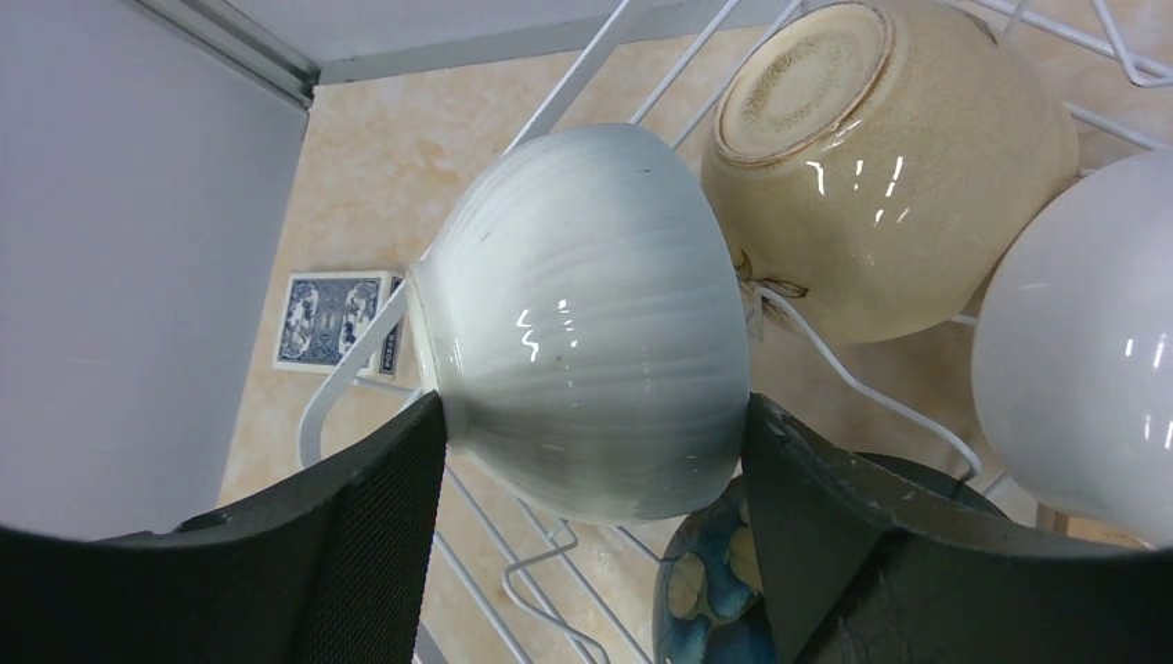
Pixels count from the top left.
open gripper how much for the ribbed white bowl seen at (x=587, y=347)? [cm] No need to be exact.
8 cm

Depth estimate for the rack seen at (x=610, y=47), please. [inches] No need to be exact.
8 in

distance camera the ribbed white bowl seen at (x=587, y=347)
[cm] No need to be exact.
13 cm

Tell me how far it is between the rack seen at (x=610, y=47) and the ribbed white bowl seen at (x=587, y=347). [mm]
131 mm

